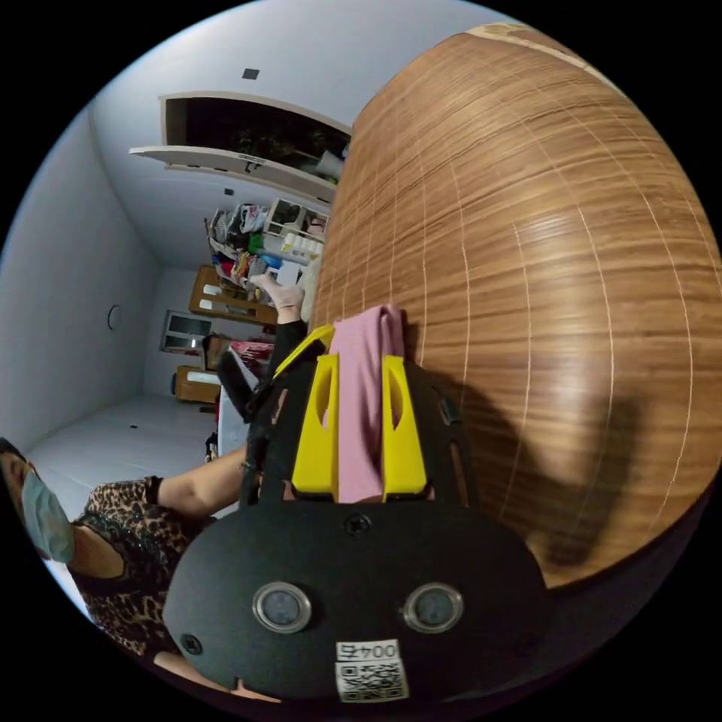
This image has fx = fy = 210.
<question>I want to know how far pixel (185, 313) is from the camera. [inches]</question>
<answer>167.4</answer>
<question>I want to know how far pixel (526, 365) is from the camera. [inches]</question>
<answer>6.1</answer>
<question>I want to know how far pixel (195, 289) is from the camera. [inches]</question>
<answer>156.2</answer>
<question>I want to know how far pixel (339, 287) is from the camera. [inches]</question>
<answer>19.9</answer>
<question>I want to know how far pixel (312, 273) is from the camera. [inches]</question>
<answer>38.1</answer>
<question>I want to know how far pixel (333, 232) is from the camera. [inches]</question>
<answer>24.0</answer>
